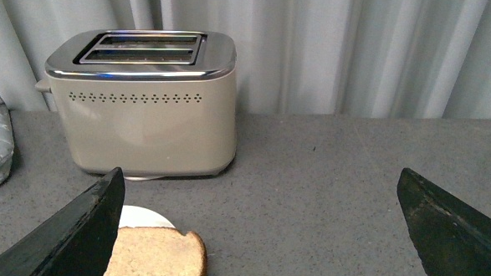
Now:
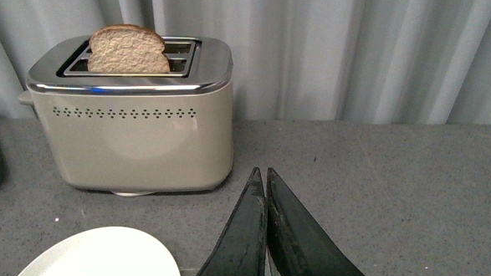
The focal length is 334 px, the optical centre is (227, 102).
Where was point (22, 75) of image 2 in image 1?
[36, 69]
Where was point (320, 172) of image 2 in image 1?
[319, 160]
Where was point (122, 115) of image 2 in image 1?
[133, 100]
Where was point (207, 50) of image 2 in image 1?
[212, 42]
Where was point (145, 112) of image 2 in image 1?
[155, 97]
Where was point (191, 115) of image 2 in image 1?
[197, 100]
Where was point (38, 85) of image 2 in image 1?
[55, 72]
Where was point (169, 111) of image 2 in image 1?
[177, 96]
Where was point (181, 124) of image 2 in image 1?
[188, 109]
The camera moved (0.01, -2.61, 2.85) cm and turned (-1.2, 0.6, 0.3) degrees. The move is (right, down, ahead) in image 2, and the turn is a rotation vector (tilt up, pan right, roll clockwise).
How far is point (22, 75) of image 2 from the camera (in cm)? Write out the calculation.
In image 1: (36, 69)
Lens distortion: small
Without the rotation = (36, 69) rotated by (1.2, -0.6, -0.3) degrees = (31, 63)
Shift in y = 63 − 75 = -12 px
Pixels from centre = 63 − 102 = -39 px
Depth = (focal length × move down − pixels from centre × move ahead) / shift = (334 × (-2.61) − (-39) × 2.85) / (-12) = (-871.74 − (-111.15)) / (-12) = -760.59 / (-12) = 63.4 cm
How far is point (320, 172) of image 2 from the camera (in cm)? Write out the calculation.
In image 1: (319, 160)
Lens distortion: small
Without the rotation = (319, 160) rotated by (1.2, -0.6, -0.3) degrees = (315, 152)
Shift in y = 152 − 172 = -20 px
Pixels from centre = 152 − 102 = 50 px
Depth = (focal length × move down − pixels from centre × move ahead) / shift = (334 × (-2.61) − 50 × 2.85) / (-20) = (-871.74 − 142.5) / (-20) = -1014.24 / (-20) = 50.7 cm
